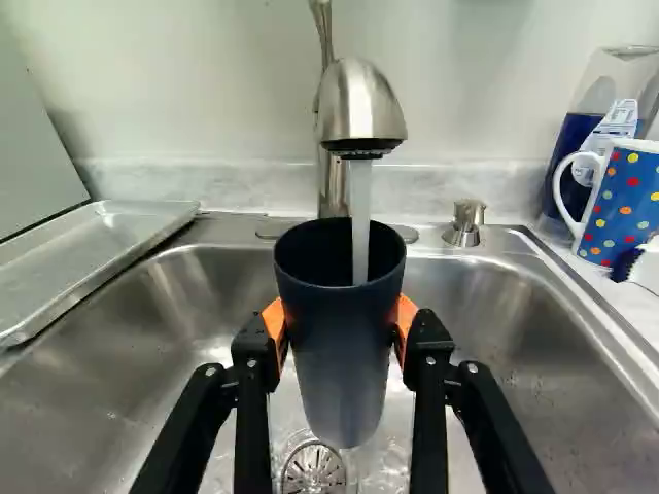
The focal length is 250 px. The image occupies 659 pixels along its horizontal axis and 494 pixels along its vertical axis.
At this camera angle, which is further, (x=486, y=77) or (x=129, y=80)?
(x=129, y=80)

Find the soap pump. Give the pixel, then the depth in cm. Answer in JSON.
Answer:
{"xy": [465, 220], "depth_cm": 35.0}

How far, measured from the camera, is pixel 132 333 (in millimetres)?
329

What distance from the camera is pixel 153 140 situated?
1.497 feet

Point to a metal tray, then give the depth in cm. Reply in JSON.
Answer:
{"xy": [94, 252], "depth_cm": 41.1}

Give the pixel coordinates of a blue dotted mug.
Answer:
[627,201]

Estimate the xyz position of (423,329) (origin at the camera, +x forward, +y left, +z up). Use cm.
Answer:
(12.7, -4.4, -3.7)

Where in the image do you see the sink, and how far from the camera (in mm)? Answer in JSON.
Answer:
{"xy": [494, 341], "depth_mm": 352}

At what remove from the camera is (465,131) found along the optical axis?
1.286ft

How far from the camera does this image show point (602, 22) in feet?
0.980

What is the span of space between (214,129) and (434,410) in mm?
511

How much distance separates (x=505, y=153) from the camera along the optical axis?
1.319 ft

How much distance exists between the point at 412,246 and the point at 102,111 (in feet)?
1.965

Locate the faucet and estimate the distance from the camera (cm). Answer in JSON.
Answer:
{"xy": [360, 103], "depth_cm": 12.5}

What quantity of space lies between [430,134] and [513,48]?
14.4 centimetres

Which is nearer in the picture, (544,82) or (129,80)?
(544,82)

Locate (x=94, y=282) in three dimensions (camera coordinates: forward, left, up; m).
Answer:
(0.280, 0.281, -0.028)

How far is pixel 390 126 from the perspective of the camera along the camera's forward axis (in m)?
0.124

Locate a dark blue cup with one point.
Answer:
(339, 360)

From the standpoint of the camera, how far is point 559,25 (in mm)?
309

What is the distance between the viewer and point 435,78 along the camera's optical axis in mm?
360

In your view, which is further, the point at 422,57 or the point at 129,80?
the point at 129,80

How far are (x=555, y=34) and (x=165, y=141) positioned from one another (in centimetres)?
63.6
